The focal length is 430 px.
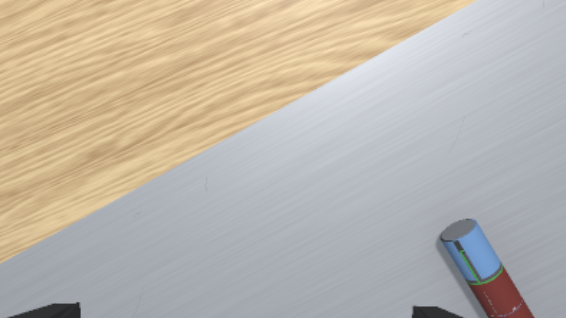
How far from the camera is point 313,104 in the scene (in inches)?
8.02

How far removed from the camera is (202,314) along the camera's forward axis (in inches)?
8.64

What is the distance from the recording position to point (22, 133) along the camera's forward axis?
211mm

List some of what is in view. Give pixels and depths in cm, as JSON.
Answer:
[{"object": "battery", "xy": [490, 282], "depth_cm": 19.4}]

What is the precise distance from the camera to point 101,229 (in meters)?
0.215

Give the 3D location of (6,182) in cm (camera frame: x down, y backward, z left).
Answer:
(1.1, -21.4, 13.6)

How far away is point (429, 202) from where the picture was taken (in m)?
0.208

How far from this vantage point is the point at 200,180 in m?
0.210

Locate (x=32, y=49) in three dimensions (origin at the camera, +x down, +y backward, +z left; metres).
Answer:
(-0.052, -0.205, 0.118)

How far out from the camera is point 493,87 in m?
0.200

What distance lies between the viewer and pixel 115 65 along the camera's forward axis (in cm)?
20.5
